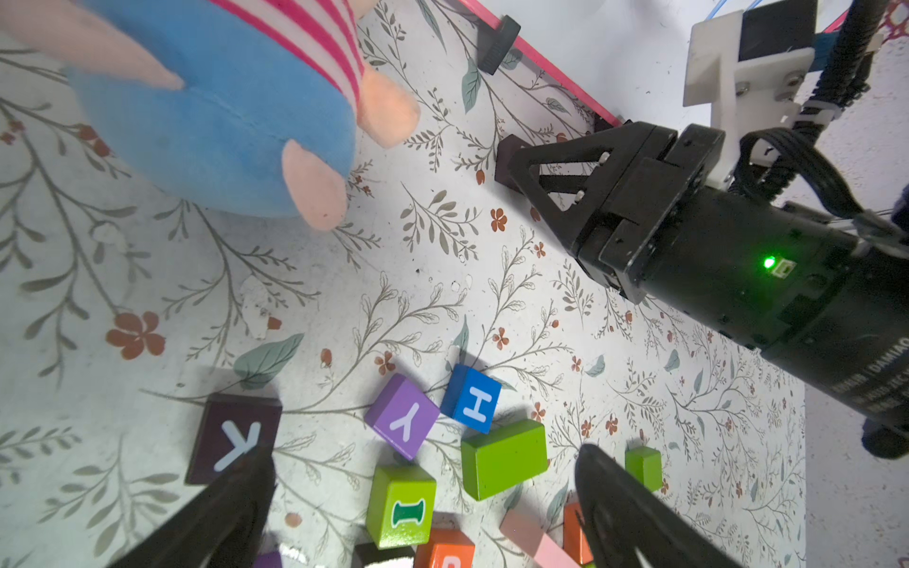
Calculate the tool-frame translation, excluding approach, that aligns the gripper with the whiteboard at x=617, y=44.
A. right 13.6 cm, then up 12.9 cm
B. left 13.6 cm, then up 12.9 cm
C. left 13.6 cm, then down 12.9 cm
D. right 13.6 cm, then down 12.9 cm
A

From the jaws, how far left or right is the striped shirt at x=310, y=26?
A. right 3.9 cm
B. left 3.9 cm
B

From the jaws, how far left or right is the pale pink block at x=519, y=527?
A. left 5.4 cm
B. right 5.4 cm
B

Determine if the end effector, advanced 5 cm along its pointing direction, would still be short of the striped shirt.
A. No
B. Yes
B

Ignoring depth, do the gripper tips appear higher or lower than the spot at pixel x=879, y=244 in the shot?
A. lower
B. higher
A

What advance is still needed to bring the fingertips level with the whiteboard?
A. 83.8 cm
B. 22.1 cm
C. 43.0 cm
B

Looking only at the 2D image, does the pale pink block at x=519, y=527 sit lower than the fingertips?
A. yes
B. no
A

